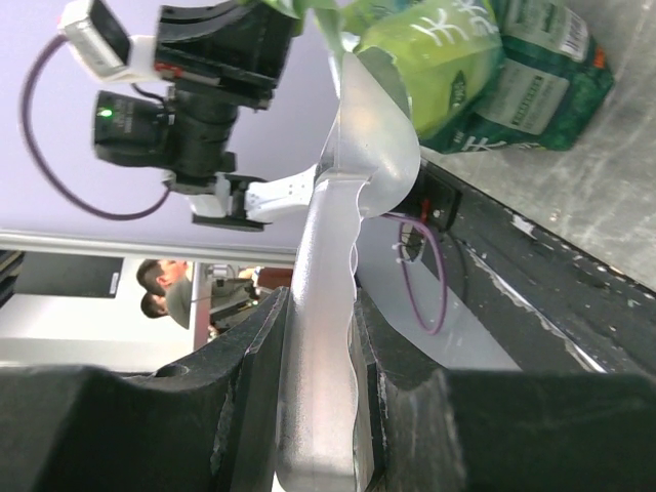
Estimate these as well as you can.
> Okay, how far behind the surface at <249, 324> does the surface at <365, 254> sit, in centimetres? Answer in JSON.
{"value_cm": 70.6}
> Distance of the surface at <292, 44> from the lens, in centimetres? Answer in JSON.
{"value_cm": 73.8}
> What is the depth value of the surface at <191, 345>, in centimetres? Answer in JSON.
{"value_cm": 96.2}
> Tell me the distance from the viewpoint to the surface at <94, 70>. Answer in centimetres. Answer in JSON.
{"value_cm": 30.8}
